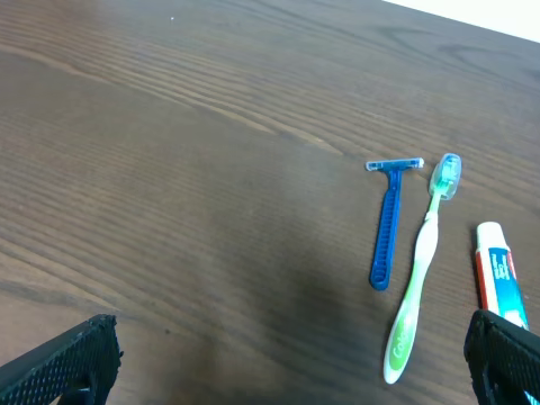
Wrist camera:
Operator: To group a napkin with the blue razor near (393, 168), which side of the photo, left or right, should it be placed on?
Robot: Right
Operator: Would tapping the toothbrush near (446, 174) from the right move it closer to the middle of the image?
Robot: Yes
